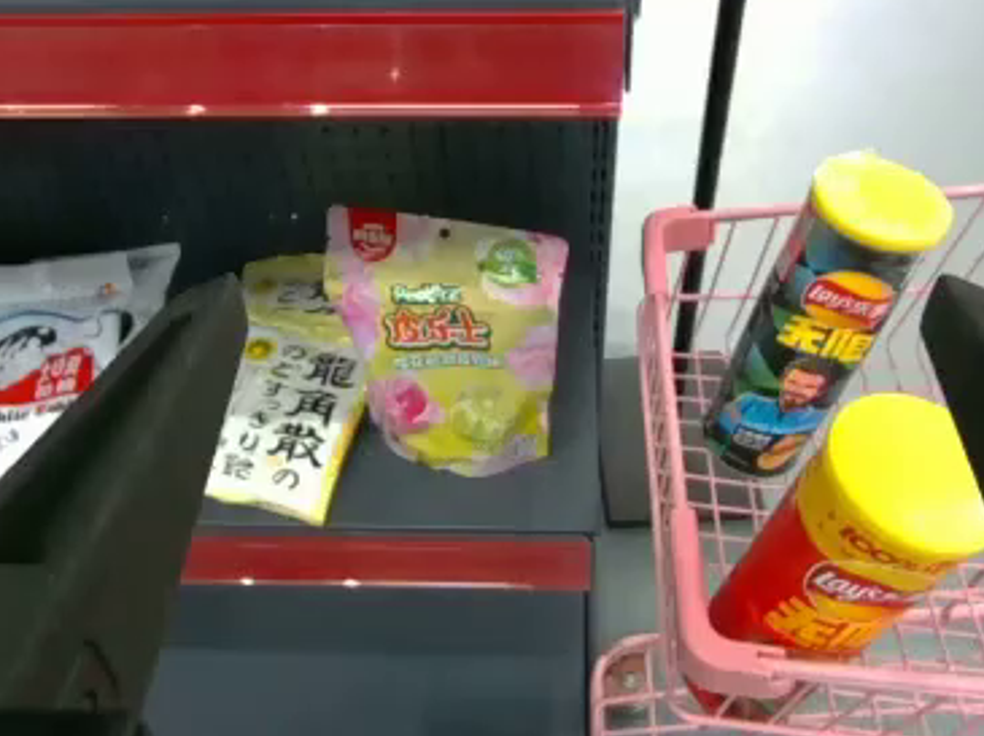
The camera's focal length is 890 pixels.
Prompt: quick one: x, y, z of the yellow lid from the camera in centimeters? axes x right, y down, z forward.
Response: [18.6, -6.7, 44.4]

